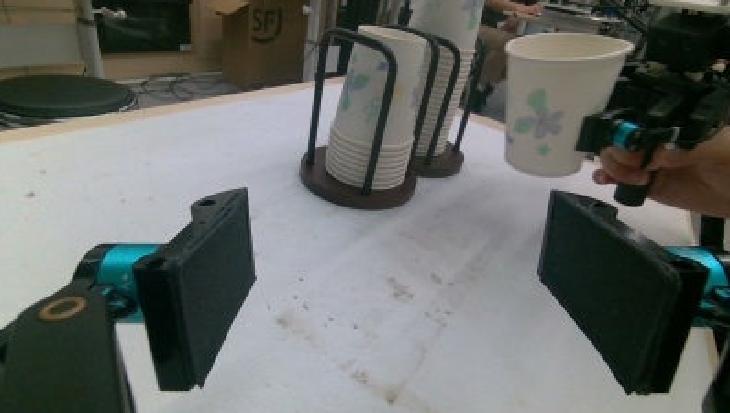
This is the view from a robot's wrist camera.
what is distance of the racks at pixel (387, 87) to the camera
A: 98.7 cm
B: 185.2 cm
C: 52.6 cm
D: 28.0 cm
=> D: 28.0 cm
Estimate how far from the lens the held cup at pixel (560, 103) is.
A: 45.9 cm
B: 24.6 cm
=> B: 24.6 cm
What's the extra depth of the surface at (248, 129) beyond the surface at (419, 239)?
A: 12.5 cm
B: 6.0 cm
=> A: 12.5 cm
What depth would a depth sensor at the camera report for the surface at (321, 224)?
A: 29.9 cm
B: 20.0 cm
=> A: 29.9 cm
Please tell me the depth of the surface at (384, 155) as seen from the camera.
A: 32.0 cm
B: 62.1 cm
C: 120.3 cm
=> A: 32.0 cm
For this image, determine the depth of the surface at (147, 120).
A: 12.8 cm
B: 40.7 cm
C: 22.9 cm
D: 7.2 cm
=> B: 40.7 cm
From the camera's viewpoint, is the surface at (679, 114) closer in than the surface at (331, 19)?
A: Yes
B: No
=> A: Yes
